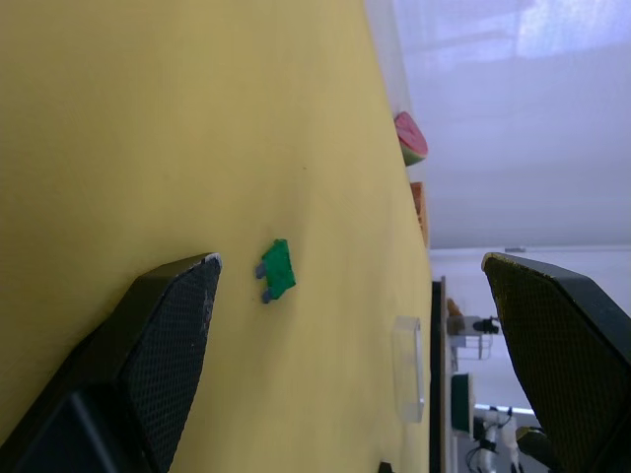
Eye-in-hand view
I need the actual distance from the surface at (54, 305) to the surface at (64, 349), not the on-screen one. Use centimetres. Looks like 0.8 cm.
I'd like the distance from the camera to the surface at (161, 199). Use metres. 0.088 m, roughly.
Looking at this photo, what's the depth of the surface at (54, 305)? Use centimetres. 6.4 cm from the camera.
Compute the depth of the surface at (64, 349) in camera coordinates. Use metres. Somewhere near 0.064 m.
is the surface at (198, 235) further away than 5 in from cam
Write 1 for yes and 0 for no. 0
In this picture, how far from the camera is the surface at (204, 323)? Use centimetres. The camera is 8.6 cm from the surface at (204, 323).
